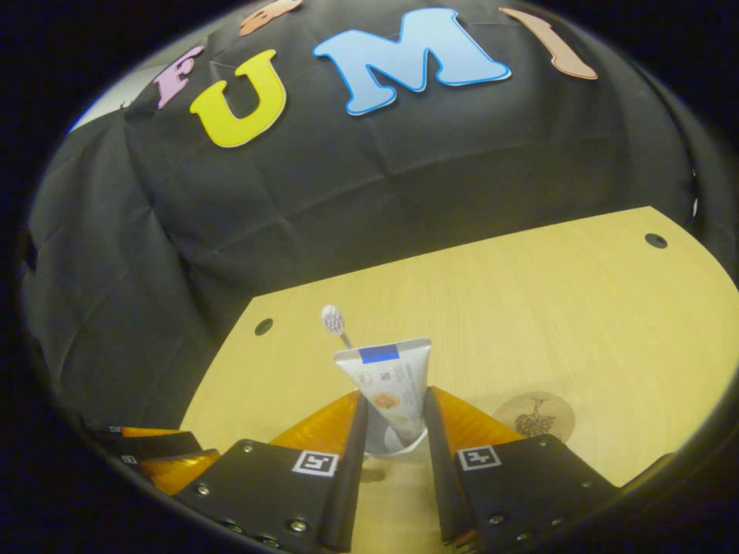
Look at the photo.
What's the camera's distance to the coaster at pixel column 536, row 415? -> 15.5 centimeters
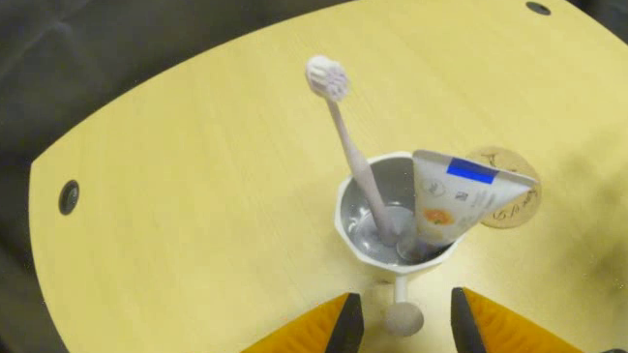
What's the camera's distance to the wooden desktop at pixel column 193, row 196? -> 36.7 centimeters
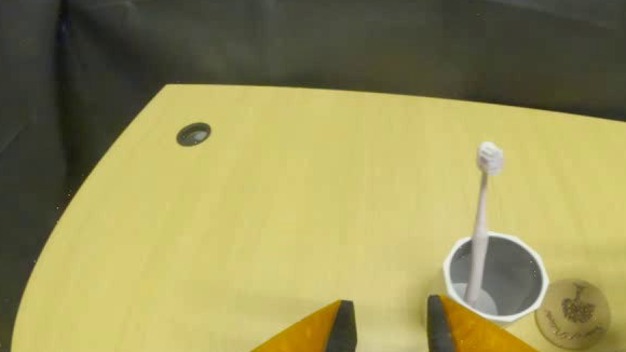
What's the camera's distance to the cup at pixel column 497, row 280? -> 27.7 centimeters
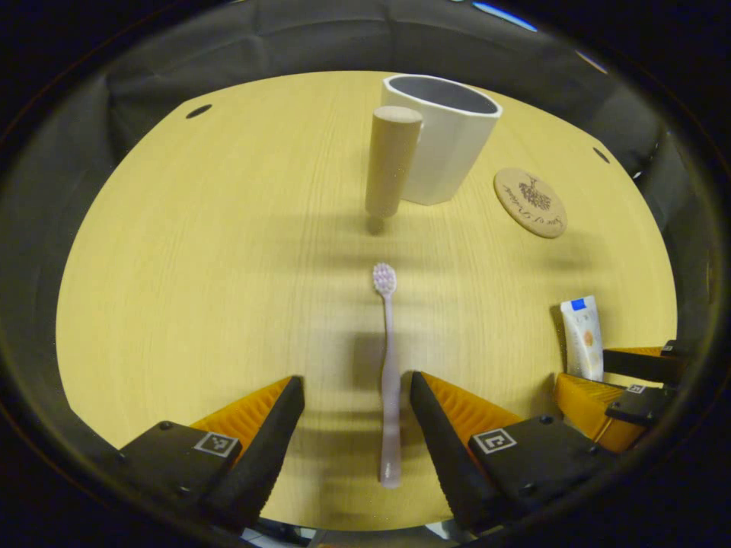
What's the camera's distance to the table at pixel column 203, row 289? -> 15.8 centimeters
